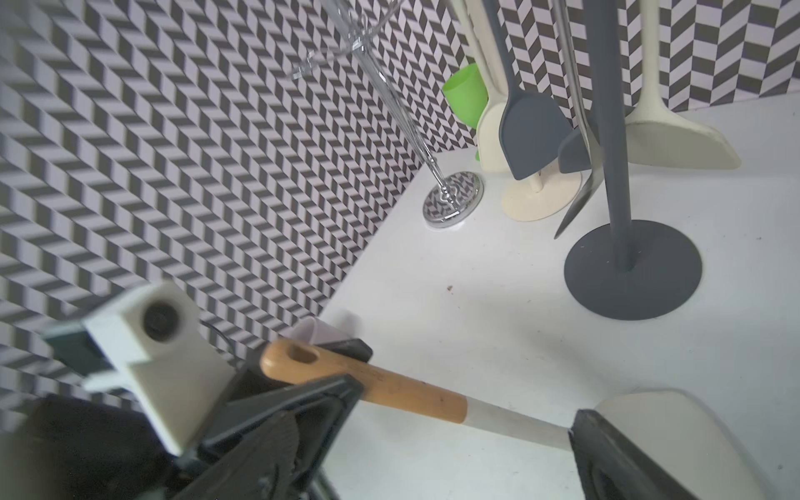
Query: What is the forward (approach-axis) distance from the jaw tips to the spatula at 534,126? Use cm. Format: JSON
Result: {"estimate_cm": 35.4}
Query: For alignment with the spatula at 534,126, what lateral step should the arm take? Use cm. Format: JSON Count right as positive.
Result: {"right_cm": 15.8}
